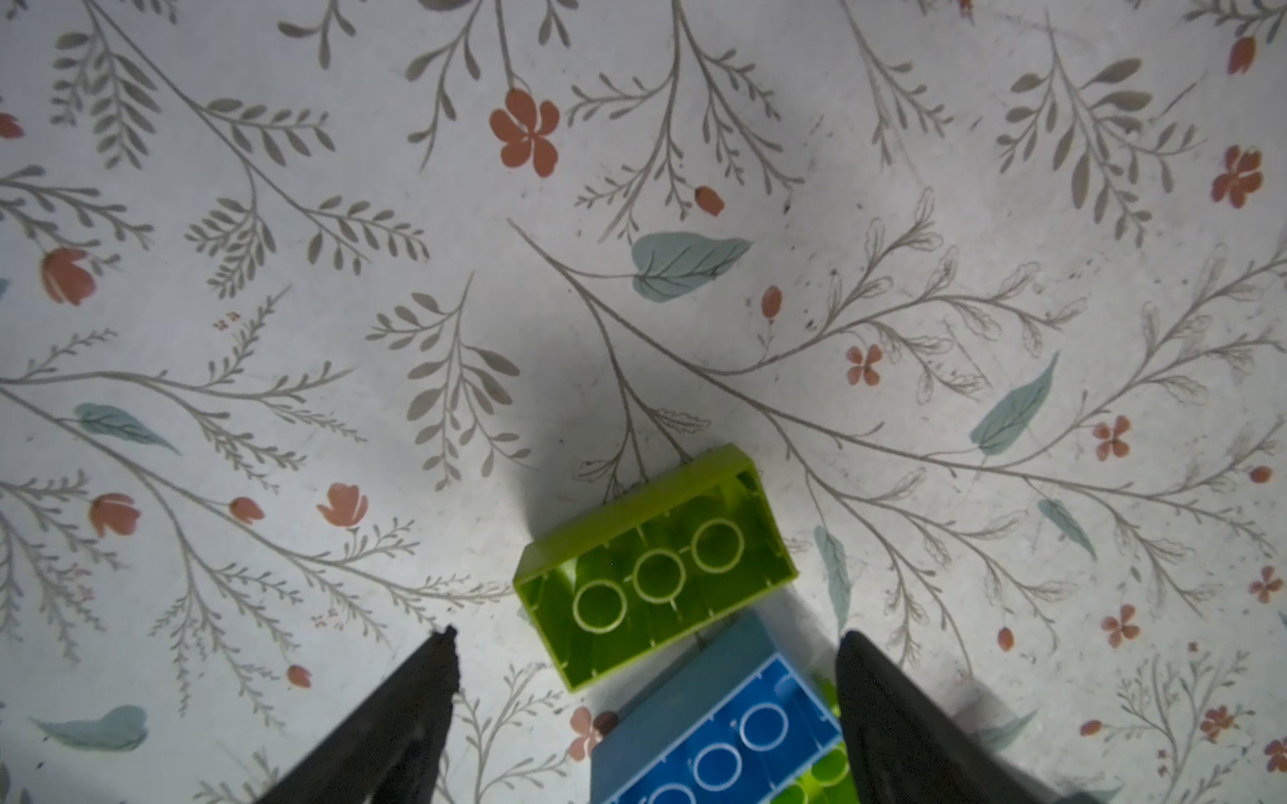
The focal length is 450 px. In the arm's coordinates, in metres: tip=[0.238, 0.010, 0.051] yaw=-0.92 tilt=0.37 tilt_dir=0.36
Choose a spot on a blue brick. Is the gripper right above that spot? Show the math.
Blue brick: pixel (724, 731)
Spot straight below the gripper: (635, 606)
Offset right in the image ≈ 0.024 m
Offset up in the image ≈ -0.036 m
Image right, in the arm's axes = (cos(yaw), sin(yaw)) = (cos(-0.92), sin(-0.92)) = (0.606, -0.796)
Image up, in the arm's axes = (-sin(yaw), cos(yaw)) = (0.796, 0.606)
Move = offset right * image right + offset up * image up = 0.024 * (0.606, -0.796) + (-0.036) * (0.796, 0.606) = (-0.014, -0.041) m
New position = tip + move = (0.238, 0.010) + (-0.014, -0.041) = (0.224, -0.031) m
Distance to move = sqrt((-0.014)^2 + (-0.041)^2) = 0.043 m
Lined up (within 0.02 m)? 0.043 >= 0.02, so no
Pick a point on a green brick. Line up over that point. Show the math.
Green brick: pixel (656, 564)
Spot straight below the gripper: (635, 606)
Offset right in the image ≈ 0.005 m
Offset up in the image ≈ 0.009 m
Image right, in the arm's axes = (cos(yaw), sin(yaw)) = (cos(-0.92), sin(-0.92)) = (0.606, -0.796)
Image up, in the arm's axes = (-sin(yaw), cos(yaw)) = (0.796, 0.606)
Move = offset right * image right + offset up * image up = 0.005 * (0.606, -0.796) + 0.009 * (0.796, 0.606) = (0.010, 0.001) m
New position = tip + move = (0.238, 0.010) + (0.010, 0.001) = (0.248, 0.011) m
Distance to move = sqrt(0.010^2 + 0.001^2) = 0.010 m
Lined up before the move (within 0.02 m)? 0.010 < 0.02, so yes
